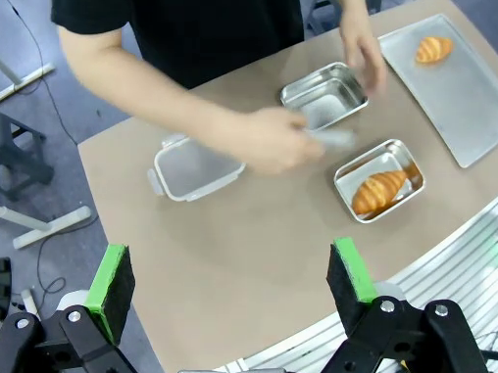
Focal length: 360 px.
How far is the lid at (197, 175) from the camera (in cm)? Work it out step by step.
Actual size ~ 16.3 cm
Edge pixels: (156, 156), (220, 187)
Size in the image = sqrt((220 - 156)**2 + (187 - 156)**2) = 71 px
Depth = focal length * actual size / size in the image = 360 * 16.3 / 71 = 82.6 cm
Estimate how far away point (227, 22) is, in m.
0.711
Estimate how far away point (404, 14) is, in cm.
91.2
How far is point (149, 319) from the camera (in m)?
0.668
